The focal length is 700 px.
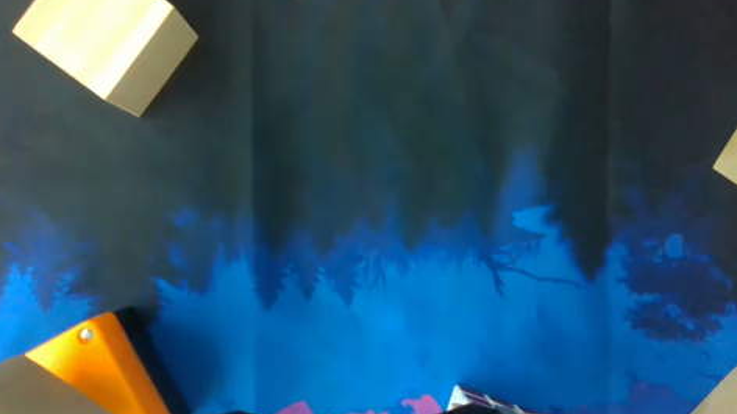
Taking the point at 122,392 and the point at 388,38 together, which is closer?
the point at 122,392

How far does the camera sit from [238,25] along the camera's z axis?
42.4 cm

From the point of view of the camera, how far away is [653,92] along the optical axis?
429mm

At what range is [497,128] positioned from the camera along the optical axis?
0.427 metres

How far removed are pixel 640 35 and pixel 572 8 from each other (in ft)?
0.146

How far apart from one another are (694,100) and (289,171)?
24.8cm

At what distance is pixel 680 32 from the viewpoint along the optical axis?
1.411ft

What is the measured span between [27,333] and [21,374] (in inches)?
4.49

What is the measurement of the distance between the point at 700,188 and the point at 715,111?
1.86 inches

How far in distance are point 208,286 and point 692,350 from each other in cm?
29.4

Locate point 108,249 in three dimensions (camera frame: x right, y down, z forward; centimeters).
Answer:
(-15.5, 2.5, 42.0)

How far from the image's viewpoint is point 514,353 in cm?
42.5

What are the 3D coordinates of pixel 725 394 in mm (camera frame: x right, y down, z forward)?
(209, 110, 414)

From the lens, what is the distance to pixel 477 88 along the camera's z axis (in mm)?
427

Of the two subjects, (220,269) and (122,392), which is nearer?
(122,392)

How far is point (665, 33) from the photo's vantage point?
0.430 meters

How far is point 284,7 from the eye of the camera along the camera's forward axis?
42.5 cm

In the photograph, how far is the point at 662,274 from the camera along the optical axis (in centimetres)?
42.7

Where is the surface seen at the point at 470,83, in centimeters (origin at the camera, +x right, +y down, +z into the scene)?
(6.2, -7.4, 42.7)

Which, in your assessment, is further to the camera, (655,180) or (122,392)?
(655,180)

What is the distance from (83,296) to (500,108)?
273 millimetres
